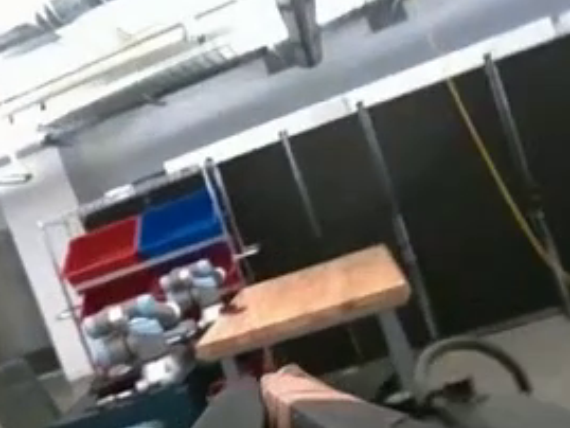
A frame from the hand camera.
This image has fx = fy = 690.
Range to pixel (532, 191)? 471.5 cm.
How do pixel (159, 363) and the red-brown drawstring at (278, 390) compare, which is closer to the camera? The red-brown drawstring at (278, 390).
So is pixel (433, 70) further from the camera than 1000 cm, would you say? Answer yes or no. No.
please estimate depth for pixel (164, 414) 246.8 cm.
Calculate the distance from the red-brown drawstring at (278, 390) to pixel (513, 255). 487.2 cm.
